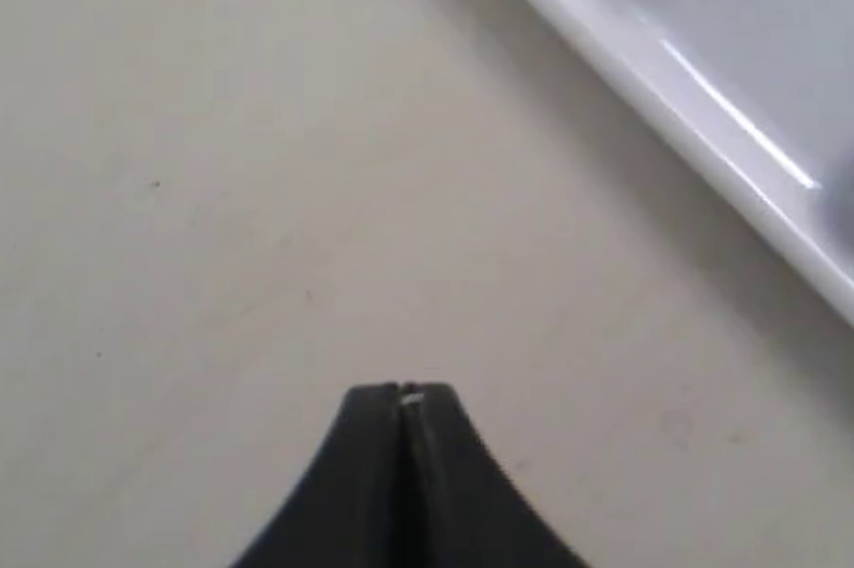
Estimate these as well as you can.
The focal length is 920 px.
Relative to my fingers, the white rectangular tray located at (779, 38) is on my right.
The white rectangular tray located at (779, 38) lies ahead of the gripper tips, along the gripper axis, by 11.7cm.
